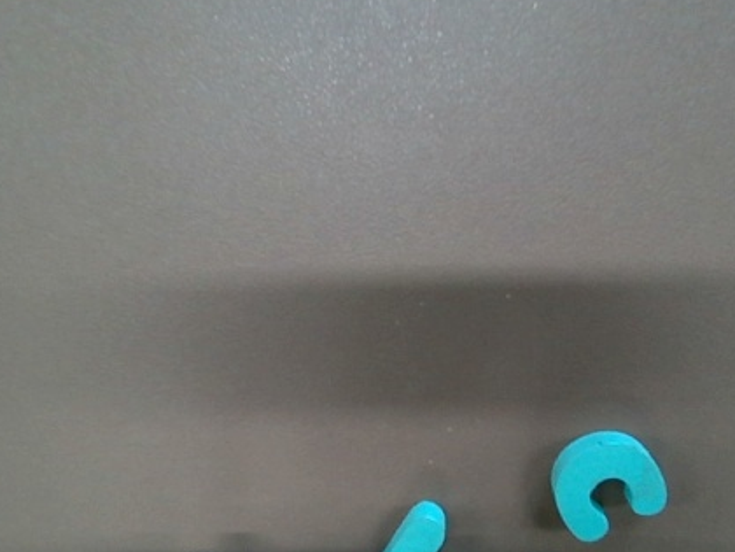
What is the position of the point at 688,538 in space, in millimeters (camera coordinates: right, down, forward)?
(77, 63, 154)

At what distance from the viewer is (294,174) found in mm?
153

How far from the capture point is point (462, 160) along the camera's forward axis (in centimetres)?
14.9

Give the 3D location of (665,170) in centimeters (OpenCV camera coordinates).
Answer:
(6.5, -2.3, 14.5)

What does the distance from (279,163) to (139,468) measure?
0.081m

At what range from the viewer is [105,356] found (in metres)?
0.163

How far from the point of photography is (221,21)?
0.151 metres

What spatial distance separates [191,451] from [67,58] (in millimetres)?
93

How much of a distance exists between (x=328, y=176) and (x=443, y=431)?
0.064 meters

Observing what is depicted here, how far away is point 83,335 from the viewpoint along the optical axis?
0.534ft

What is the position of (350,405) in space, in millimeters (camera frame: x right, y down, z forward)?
(-4, 31, 158)

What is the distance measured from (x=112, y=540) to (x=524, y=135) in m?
0.139

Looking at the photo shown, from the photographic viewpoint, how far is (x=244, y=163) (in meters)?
0.154

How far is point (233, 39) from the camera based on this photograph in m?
0.151

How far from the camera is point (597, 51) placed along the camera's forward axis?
0.471 feet

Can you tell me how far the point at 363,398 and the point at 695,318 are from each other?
0.078 metres

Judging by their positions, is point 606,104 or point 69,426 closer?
point 606,104

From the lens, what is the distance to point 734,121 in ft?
0.466

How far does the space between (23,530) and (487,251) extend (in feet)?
0.439
